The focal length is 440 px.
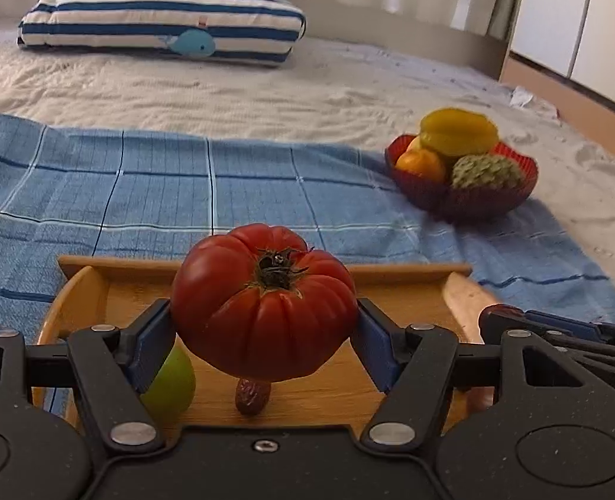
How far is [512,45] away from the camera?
4.688 ft

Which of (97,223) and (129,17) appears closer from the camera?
(97,223)

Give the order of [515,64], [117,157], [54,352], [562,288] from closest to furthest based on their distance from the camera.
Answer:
[54,352] < [562,288] < [117,157] < [515,64]

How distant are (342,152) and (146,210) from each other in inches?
11.75

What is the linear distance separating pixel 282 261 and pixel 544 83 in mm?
1521

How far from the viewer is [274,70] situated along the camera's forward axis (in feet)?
3.183

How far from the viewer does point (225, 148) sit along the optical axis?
1.773 ft

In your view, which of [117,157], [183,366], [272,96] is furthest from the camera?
[272,96]

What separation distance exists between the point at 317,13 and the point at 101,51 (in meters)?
0.838

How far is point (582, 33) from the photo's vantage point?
1056mm

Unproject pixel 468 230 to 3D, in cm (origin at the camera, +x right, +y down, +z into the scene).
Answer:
(20.6, -2.1, 53.8)

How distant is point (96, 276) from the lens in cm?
31.4

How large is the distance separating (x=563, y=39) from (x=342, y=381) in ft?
4.601

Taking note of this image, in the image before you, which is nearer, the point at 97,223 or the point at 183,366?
the point at 183,366

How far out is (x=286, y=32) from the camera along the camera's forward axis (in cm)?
93.9

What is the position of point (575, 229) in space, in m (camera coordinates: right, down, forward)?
(0.414, -0.020, 0.589)

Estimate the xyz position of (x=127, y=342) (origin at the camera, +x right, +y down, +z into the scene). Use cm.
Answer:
(-4.5, 2.4, 10.3)

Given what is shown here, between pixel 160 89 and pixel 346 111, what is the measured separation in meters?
0.355

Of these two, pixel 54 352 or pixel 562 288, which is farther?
pixel 562 288

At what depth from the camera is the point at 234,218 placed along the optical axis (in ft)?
1.465

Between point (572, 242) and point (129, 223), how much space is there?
0.562 m

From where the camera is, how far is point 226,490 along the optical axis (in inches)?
2.06

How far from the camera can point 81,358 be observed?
0.083 m
